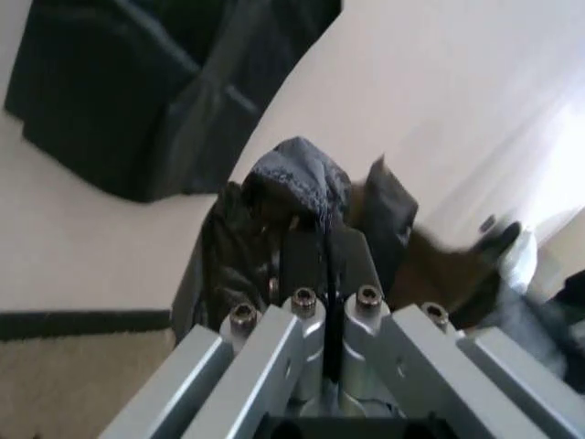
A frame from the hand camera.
Estimate how far from the lens pixel column 235, row 95 is. Measure in m. Digits only.
0.398

Which is closer to the camera if you compare pixel column 529, row 219 and pixel column 160, row 175?
pixel column 160, row 175

How far is pixel column 211, row 24 from pixel column 173, row 26? Measure in m. Digits only.
0.041

Which is at less depth: pixel column 173, row 26 or pixel column 207, row 308?
pixel column 207, row 308

